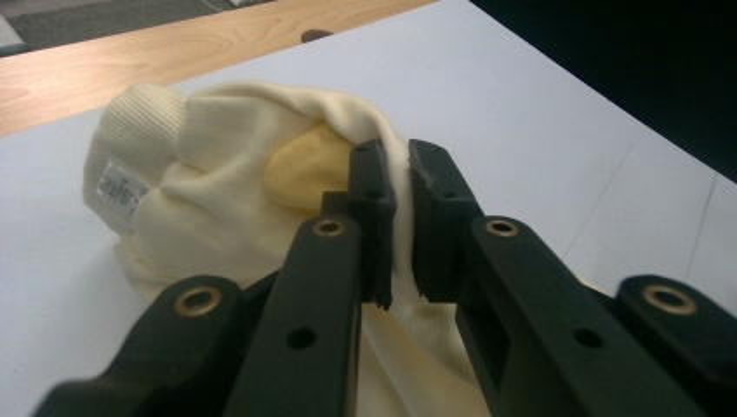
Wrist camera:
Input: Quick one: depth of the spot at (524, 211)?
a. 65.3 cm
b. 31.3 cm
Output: b
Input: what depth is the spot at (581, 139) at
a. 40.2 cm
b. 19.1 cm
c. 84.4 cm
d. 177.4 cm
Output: a
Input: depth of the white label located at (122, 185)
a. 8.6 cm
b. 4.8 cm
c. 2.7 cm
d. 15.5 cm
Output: d
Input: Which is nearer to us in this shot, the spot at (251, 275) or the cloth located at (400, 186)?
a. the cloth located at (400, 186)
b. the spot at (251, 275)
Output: a
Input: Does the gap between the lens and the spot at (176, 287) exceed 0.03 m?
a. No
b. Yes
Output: b
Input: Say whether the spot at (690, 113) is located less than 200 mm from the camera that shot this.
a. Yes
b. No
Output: b
